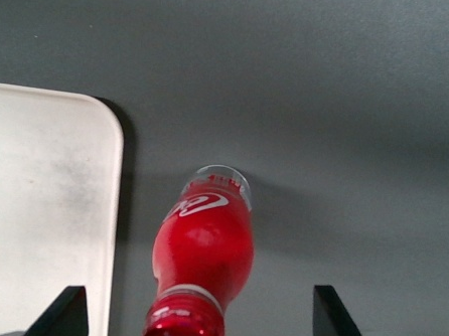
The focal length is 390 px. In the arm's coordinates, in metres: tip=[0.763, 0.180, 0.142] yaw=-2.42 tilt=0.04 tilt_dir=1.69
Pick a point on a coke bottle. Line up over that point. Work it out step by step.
Coke bottle: at (199, 245)
Going straight down, the gripper lands at: (195, 293)
Error right in the picture: about 0.001 m
Error up in the picture: about 0.013 m
Picture right, in the arm's axes = (cos(yaw), sin(yaw)) = (cos(-2.42), sin(-2.42)) = (-0.751, -0.661)
Picture up, in the arm's axes = (-sin(yaw), cos(yaw)) = (0.661, -0.751)
Move = error right * picture right + error up * picture up = 0.001 * (-0.751, -0.661) + 0.013 * (0.661, -0.751) = (0.008, -0.010) m
Goal = tip + move = (0.763, 0.180) + (0.008, -0.010) = (0.771, 0.170) m
Length of the move = sqrt(0.008^2 + (-0.010)^2) = 0.013 m
Lined up before the move (within 0.02 m)? 0.013 < 0.02, so yes
